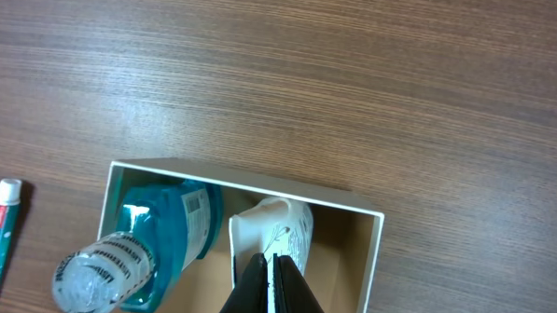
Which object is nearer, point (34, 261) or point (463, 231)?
point (463, 231)

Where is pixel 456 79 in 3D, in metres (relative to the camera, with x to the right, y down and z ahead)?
(0.171, -0.074, 0.290)

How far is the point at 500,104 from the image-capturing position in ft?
0.943

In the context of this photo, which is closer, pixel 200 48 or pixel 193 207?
pixel 193 207

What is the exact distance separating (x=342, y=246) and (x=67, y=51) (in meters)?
0.346

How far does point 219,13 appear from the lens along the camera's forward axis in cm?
30.2

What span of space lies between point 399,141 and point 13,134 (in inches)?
15.74

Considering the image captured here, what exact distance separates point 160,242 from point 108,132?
7.32 inches

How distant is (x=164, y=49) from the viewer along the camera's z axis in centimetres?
30.6

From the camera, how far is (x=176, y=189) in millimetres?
211

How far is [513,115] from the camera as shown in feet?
0.941

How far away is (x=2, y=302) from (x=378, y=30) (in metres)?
0.482

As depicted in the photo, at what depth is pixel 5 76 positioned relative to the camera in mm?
317

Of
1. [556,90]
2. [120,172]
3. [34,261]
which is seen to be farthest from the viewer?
[34,261]

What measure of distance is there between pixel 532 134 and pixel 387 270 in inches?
7.45

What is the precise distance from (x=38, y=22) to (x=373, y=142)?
36.8cm

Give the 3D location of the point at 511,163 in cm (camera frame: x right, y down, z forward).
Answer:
(22.3, 0.7, 28.7)

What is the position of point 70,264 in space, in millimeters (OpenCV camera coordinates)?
(-92, 48, 132)

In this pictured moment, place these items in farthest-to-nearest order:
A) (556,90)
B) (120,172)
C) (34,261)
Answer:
(34,261) > (556,90) > (120,172)

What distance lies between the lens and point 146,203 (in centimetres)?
18.0

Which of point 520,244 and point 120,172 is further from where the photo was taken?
point 520,244

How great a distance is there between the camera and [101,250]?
5.57 inches

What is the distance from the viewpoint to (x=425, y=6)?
0.953 feet
